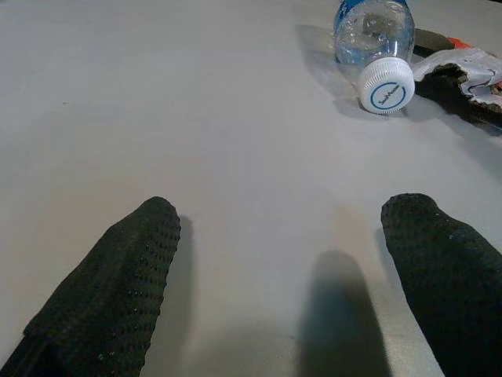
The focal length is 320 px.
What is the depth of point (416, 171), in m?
0.15
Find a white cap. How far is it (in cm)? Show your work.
Pixel: (386, 82)
Edges: (359, 92), (413, 78)
Size in pixels = sqrt((413 - 359)^2 + (92 - 78)^2) = 56 px
Physical size: about 2.9 cm
Distance = focal length * physical size / size in pixels = 320 * 2.9 / 56 = 16.6 cm
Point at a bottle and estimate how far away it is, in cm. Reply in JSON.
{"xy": [373, 29], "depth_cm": 19.9}
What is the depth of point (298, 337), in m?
0.09
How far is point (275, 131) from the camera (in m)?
0.15
